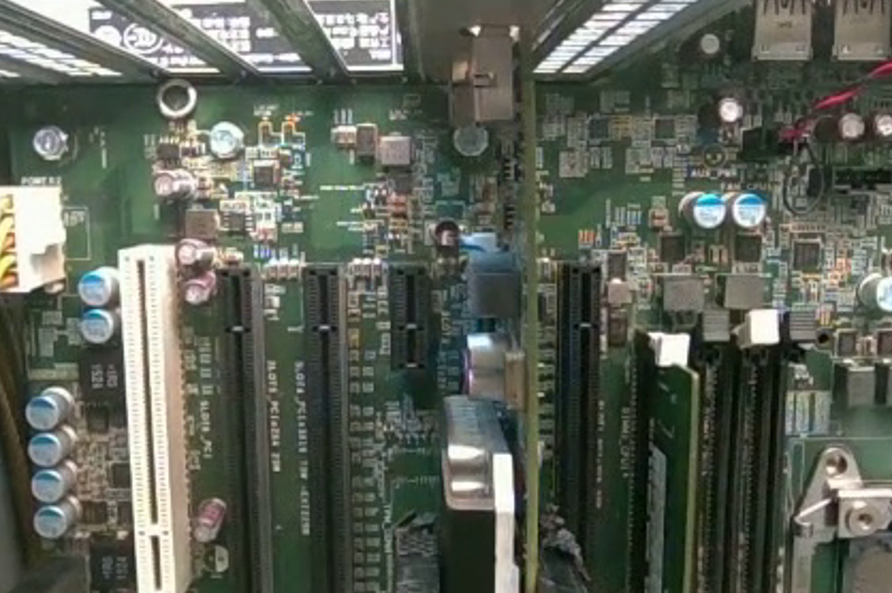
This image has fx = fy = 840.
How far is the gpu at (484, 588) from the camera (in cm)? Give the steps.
Physical size ≈ 1.2 cm
Edge pixels: (439, 590), (518, 588)
Size in the image = √((518 - 439)² + (590 - 588)²) = 79 px
Distance from the camera = focal length · physical size / size in the image = 840 · 1.2 / 79 = 12.8 cm
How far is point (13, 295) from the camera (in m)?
0.198
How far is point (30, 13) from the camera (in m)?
0.123
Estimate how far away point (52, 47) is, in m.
0.149
